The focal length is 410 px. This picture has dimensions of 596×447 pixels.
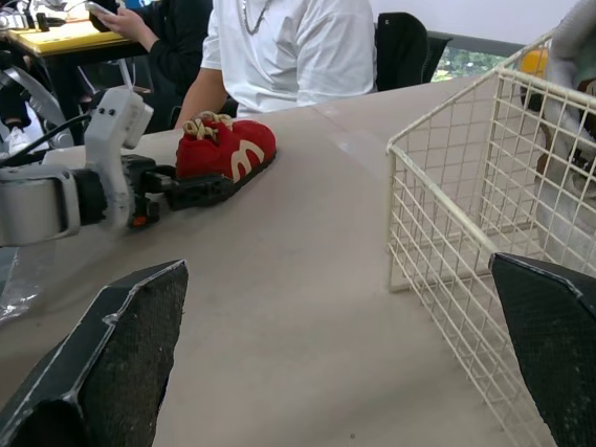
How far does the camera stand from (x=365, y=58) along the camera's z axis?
81.4 cm

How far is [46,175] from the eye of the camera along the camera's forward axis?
306 millimetres

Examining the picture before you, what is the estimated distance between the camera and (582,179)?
18.1cm

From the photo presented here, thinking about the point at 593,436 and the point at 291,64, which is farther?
the point at 291,64

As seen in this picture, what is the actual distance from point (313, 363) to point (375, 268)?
0.090 metres

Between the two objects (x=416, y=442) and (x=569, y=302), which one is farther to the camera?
(x=416, y=442)

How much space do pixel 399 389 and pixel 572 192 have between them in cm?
12.8

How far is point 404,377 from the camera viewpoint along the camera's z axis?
8.37 inches

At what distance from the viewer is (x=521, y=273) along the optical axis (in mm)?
87

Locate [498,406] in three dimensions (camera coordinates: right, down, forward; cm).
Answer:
(9.6, 8.8, 19.1)

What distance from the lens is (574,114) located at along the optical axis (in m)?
0.177

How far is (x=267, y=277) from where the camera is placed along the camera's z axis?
0.967ft

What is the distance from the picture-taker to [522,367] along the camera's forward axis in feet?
0.282

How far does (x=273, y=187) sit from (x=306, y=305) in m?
0.182

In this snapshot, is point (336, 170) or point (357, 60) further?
point (357, 60)

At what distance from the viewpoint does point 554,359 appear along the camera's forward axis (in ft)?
0.244

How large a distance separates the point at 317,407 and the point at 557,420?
0.146 m

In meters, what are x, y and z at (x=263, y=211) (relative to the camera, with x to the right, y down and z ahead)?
(-0.032, -0.011, 0.381)

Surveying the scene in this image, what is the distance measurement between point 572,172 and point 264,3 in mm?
842

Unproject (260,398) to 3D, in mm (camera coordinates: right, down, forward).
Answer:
(-20, 91, 210)

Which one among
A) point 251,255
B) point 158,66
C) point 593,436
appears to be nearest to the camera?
point 593,436

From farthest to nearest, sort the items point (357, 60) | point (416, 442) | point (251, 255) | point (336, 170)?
point (357, 60) > point (336, 170) > point (251, 255) > point (416, 442)
